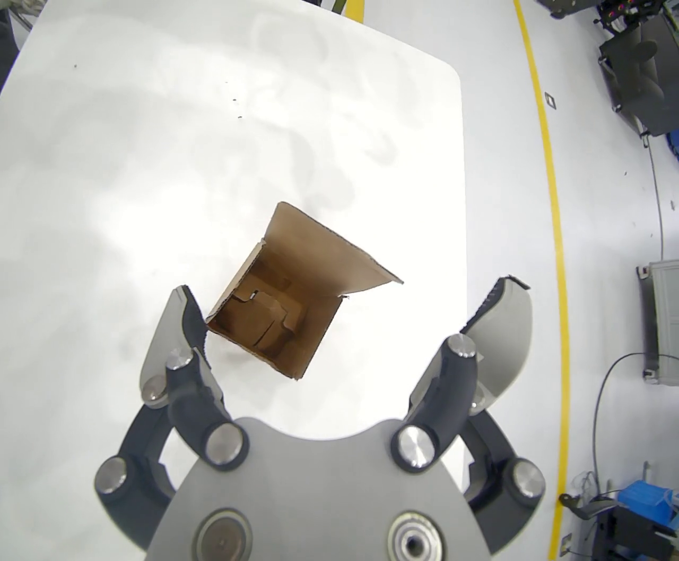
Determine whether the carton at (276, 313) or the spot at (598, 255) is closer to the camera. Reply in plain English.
In the comparison between the carton at (276, 313) and the spot at (598, 255), the closer to the camera is the carton at (276, 313).
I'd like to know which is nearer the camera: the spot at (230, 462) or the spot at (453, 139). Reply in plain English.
Of the two, the spot at (230, 462) and the spot at (453, 139), the one nearest the camera is the spot at (230, 462).
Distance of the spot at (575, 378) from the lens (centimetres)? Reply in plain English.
The scene depth at the spot at (575, 378) is 138.2cm.
